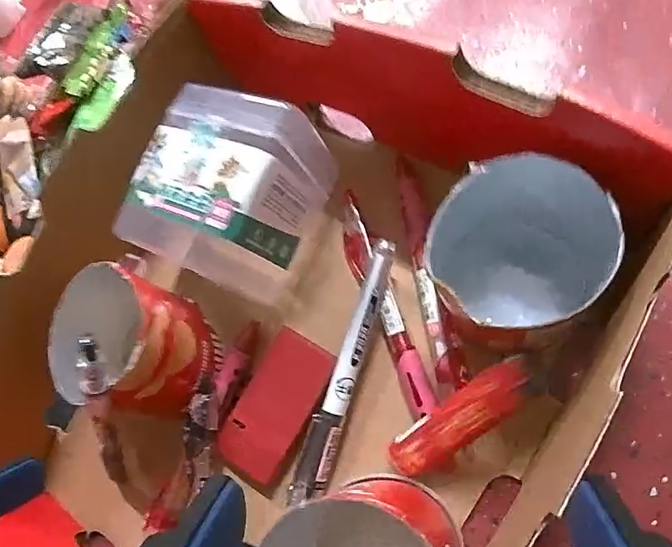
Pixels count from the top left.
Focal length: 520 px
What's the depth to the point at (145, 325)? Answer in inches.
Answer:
Estimated at 7.6 in.
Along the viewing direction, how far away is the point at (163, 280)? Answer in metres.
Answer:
Close to 0.280 m.
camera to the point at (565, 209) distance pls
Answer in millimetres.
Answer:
175 mm, roughly.
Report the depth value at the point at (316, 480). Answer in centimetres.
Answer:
Roughly 21.7 cm.
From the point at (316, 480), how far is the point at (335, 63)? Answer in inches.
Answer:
Estimated: 7.3 in.
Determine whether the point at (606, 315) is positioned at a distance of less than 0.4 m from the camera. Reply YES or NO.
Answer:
YES
